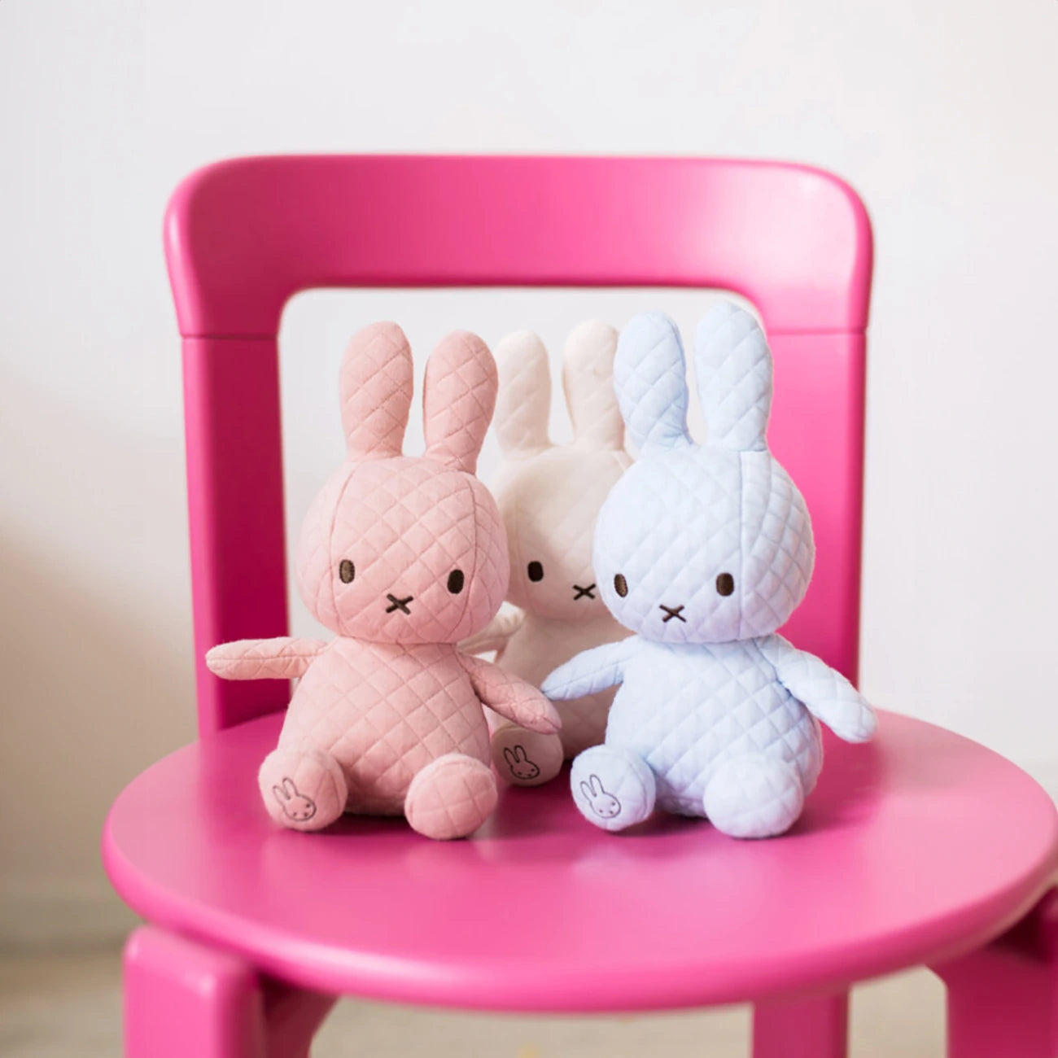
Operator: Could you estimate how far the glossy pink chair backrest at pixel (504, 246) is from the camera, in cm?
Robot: 104.4 centimetres.
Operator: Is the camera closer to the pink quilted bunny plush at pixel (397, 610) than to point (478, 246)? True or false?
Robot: True.
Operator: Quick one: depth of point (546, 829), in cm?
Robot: 83.8 centimetres.
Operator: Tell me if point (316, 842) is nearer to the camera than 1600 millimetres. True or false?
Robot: True.
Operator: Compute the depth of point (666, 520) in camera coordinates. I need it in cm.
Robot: 82.4 centimetres.
